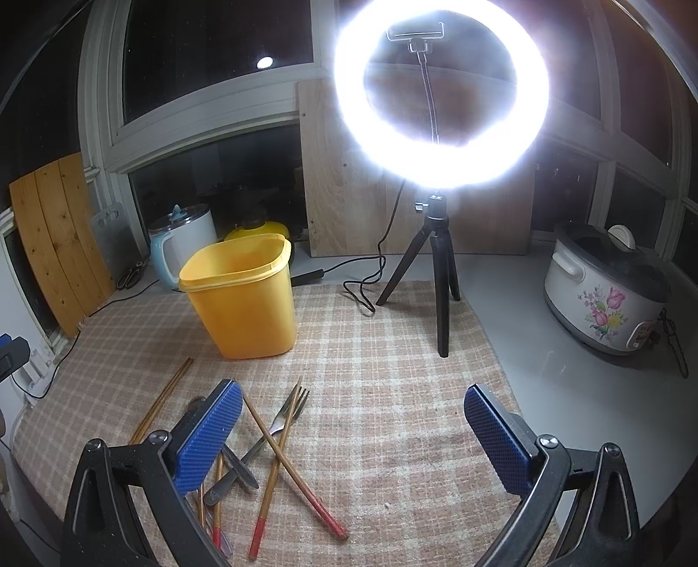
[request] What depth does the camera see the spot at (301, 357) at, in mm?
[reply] Its depth is about 363 mm.
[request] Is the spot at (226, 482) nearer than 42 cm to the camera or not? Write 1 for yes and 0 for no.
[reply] 1
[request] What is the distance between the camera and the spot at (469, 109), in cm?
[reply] The camera is 43.0 cm from the spot at (469, 109).
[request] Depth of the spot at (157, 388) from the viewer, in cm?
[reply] 31.3 cm from the camera.
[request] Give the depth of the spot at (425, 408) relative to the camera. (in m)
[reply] I'd say 0.288 m.
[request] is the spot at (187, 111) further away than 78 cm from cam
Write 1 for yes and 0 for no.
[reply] 0
